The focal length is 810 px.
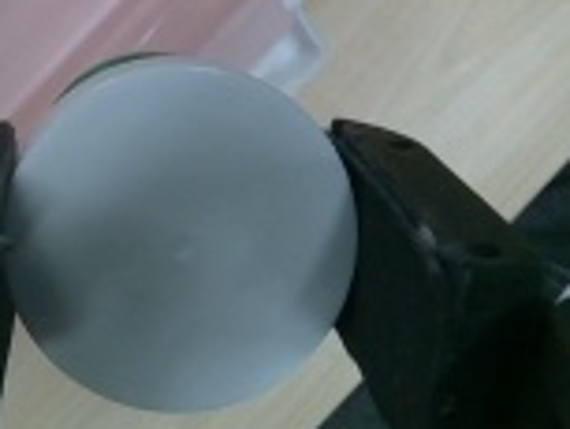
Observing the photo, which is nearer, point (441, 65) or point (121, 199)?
point (121, 199)

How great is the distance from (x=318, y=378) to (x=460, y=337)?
0.937 ft

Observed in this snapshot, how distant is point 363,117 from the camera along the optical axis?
0.334 m

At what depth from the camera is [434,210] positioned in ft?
0.282

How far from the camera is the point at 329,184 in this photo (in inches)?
3.62

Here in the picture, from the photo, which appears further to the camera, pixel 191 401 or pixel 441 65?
pixel 441 65

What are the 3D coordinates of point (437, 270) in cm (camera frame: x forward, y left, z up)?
(7.9, -1.3, -0.5)

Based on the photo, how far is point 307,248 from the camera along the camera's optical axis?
3.63 inches

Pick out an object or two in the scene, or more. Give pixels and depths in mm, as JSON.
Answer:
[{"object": "round grey cap", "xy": [173, 233], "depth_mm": 88}]

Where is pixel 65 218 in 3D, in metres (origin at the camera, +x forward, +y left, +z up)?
(0.085, 0.024, -0.001)

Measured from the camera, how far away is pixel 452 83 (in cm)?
34.4

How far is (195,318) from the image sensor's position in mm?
91

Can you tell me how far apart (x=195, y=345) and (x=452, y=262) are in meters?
0.030

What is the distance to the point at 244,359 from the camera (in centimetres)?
9.3

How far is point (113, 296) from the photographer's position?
0.088 m

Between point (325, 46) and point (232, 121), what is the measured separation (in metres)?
0.233

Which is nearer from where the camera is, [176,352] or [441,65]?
[176,352]
